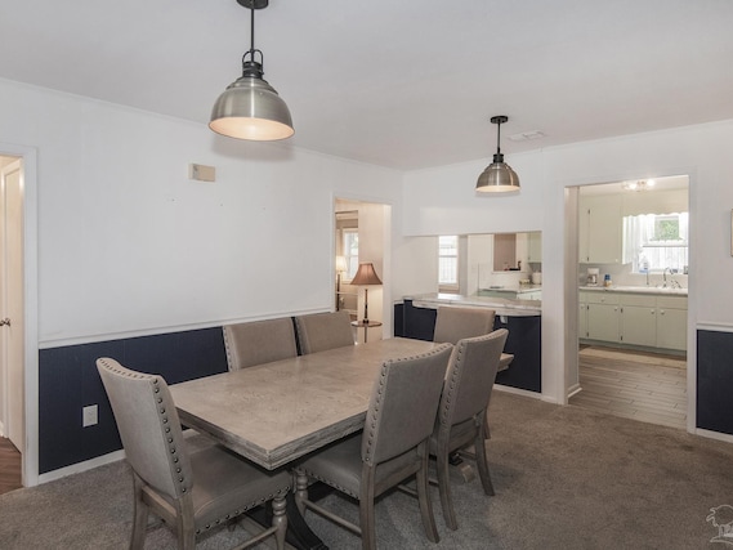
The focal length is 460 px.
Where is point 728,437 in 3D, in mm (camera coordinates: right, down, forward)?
(2707, 1214, 3434)

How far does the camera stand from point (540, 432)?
361 cm

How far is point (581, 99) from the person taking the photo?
294 centimetres

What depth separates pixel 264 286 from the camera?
4.00 m

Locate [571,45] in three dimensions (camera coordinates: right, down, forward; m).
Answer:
(0.97, -1.09, 2.18)

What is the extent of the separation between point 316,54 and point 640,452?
3.35m

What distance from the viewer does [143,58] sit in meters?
2.35

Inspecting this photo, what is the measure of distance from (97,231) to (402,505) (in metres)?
2.54

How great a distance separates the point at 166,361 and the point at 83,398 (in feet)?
1.85

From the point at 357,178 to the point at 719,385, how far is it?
11.8 feet

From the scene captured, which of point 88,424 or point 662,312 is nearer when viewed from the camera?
point 88,424

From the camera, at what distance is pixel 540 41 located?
2.14 metres

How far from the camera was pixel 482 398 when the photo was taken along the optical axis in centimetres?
252

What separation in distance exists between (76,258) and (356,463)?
2200 mm

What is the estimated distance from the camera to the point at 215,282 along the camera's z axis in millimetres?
3653

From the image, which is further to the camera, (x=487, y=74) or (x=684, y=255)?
(x=684, y=255)

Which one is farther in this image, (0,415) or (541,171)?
(541,171)

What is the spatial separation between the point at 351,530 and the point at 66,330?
85.0 inches

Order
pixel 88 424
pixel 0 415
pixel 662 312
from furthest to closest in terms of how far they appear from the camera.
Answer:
pixel 662 312 → pixel 0 415 → pixel 88 424

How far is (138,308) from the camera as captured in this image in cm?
322

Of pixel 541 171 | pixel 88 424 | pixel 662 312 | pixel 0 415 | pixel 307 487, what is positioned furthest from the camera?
pixel 662 312

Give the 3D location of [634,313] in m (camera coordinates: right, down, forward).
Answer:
(3.78, 0.55, 6.49)

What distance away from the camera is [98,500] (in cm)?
262
